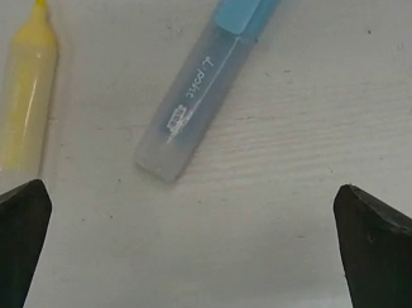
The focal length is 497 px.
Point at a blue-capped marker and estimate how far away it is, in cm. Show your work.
Location: (215, 66)
Opposite edges: (191, 52), (234, 76)
Size in pixels = √((234 − 191)² + (76 − 52)²) = 49 px
Physical size ≈ 2.3 cm
Depth = focal length × physical size ÷ size in pixels = 497 × 2.3 ÷ 49 = 23.3 cm
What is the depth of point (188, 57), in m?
0.236
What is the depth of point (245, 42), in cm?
23.1
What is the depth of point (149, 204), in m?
0.236
